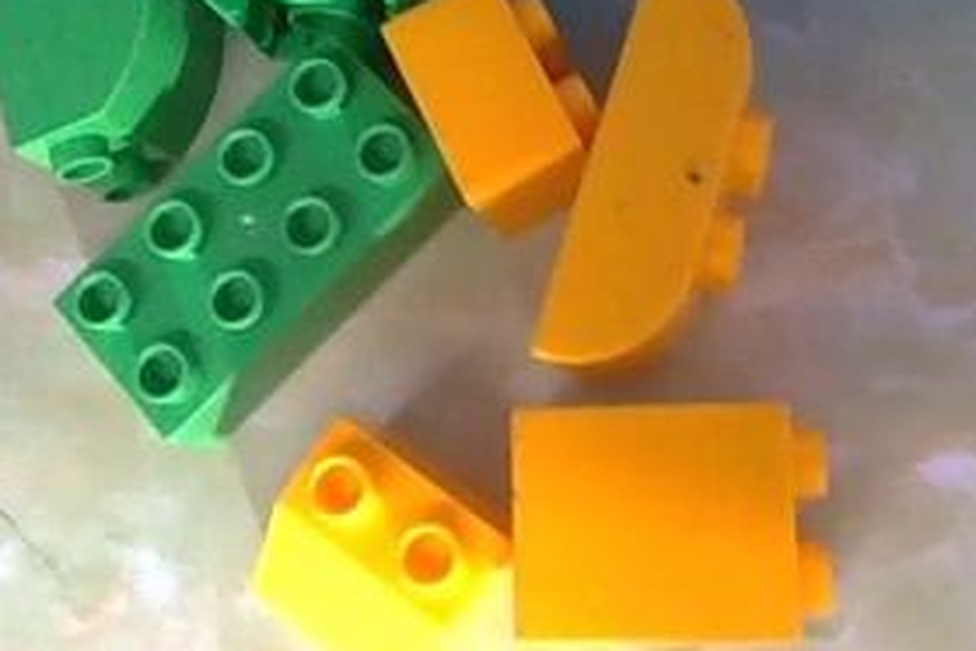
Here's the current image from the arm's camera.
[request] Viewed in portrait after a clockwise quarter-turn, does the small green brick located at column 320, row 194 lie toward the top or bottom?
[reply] top
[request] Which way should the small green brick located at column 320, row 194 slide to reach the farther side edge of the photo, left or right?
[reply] right
